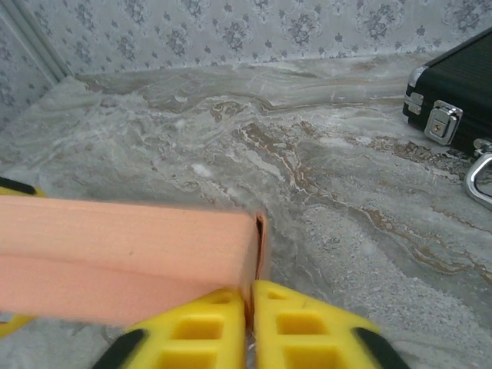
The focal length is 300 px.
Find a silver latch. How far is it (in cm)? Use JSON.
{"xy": [444, 117], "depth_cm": 27.1}
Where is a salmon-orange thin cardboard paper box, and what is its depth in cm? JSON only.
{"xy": [104, 263], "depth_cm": 9.1}
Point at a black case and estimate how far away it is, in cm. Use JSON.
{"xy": [448, 96], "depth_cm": 26.6}
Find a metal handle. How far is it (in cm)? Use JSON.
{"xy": [472, 180], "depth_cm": 25.3}
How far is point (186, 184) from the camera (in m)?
0.344
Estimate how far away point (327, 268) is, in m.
0.243
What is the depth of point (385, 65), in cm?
42.1
